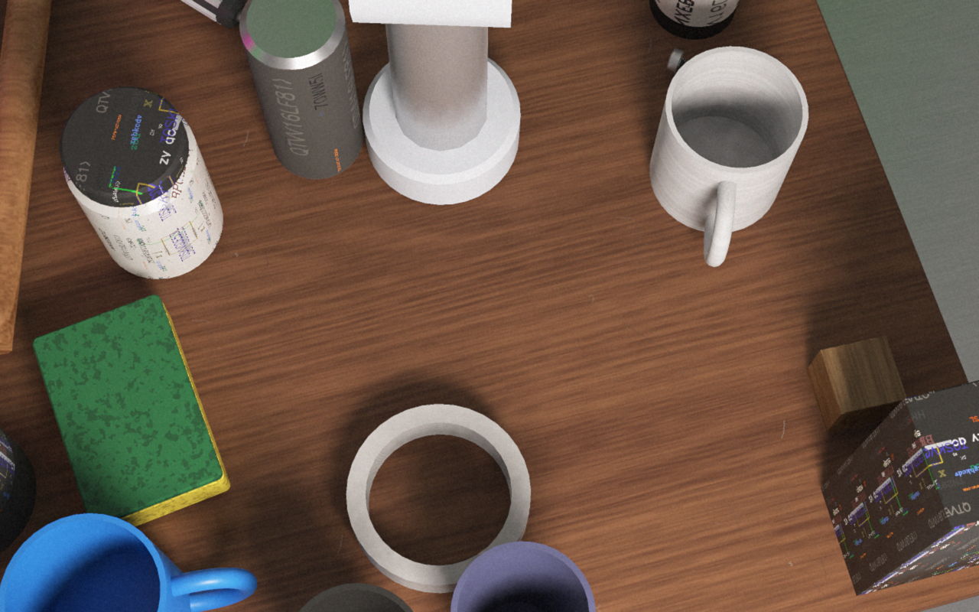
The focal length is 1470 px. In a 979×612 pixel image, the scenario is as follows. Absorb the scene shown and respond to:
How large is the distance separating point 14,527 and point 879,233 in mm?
502

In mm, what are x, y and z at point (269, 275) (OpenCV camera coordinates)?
(-124, -18, 828)

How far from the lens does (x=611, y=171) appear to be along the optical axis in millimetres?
853

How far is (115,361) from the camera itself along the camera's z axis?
777mm

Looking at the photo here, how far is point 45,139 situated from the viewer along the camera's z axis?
0.857 metres

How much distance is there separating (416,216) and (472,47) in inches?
5.60

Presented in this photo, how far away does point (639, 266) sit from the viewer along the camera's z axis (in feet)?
2.729

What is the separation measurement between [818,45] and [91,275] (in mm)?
449

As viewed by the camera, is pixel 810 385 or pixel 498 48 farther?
pixel 498 48

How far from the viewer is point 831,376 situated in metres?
0.771

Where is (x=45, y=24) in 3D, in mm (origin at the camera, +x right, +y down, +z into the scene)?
(-262, -167, 866)

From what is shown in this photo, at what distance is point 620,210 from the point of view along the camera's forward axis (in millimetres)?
844

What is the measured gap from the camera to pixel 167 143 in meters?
0.735

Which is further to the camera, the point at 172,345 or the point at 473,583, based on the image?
the point at 172,345

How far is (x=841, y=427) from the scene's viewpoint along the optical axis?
794 millimetres

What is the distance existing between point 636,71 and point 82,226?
33.7cm

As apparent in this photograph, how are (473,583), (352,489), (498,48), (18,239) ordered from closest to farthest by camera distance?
1. (473,583)
2. (352,489)
3. (18,239)
4. (498,48)
